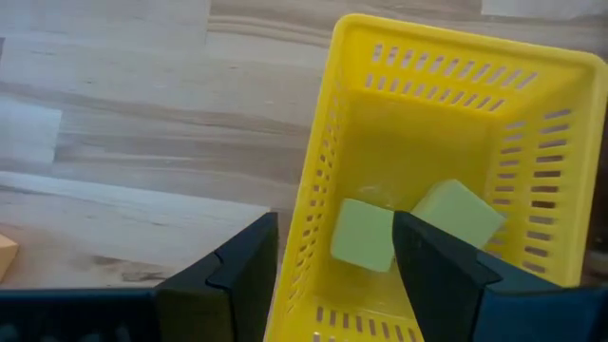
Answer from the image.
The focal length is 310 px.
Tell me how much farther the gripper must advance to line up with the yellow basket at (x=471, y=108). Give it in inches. About 3.2 in
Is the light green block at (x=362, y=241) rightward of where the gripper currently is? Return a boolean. True
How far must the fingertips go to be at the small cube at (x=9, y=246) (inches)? About 8.3 in
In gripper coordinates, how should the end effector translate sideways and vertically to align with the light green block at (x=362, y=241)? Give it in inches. Right: 0.6 in, down: 1.1 in
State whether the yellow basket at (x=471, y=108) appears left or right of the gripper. Right
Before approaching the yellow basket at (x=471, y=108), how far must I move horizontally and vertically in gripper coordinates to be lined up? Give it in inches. Right: 3.2 in, up: 1.1 in
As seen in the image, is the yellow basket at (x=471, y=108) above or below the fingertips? Above
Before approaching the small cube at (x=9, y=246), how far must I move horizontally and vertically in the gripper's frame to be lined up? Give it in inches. Left: 7.7 in, down: 2.1 in
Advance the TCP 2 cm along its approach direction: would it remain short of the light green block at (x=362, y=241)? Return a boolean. True
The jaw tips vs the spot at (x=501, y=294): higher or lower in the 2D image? Higher
